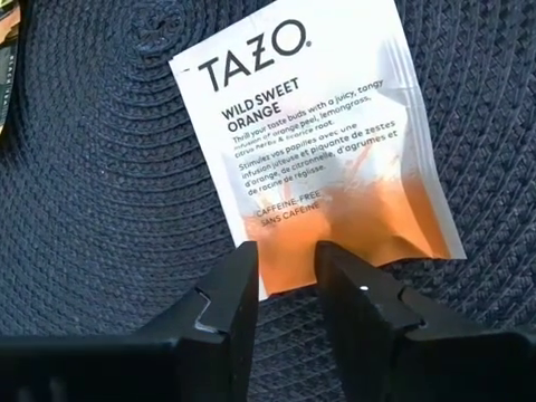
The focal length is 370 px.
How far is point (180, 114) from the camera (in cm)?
13.1
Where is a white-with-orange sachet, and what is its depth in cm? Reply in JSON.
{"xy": [314, 141], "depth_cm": 10.9}
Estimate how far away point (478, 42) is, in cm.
10.2
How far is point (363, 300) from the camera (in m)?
0.074
